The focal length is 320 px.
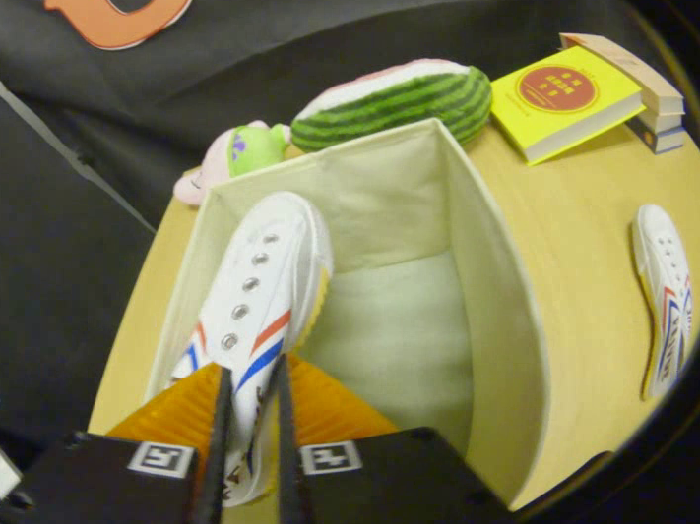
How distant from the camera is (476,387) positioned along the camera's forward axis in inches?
9.40

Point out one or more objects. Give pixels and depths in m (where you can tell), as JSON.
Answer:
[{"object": "wooden table", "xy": [560, 250]}, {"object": "storage box", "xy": [491, 288], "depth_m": 0.193}]

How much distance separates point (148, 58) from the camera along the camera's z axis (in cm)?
40.9

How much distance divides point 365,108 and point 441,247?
0.198m

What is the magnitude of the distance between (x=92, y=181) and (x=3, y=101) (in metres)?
0.396

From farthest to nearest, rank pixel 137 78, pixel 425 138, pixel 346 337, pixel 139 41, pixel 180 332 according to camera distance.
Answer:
pixel 137 78
pixel 139 41
pixel 346 337
pixel 425 138
pixel 180 332

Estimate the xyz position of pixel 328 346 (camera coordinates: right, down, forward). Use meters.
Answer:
(-0.017, 0.095, 0.302)

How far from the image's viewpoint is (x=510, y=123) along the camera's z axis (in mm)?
371

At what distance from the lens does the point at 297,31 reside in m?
0.435

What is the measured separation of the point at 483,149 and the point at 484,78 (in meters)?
0.126

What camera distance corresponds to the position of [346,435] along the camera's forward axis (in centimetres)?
8.3

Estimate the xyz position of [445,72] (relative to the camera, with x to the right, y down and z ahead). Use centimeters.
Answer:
(14.7, -26.4, 32.5)

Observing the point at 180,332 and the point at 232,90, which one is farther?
the point at 232,90

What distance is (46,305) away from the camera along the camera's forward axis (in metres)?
0.500

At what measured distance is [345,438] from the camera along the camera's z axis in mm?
81

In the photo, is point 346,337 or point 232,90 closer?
point 346,337

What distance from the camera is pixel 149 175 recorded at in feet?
2.197

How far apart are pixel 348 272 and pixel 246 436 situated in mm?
259
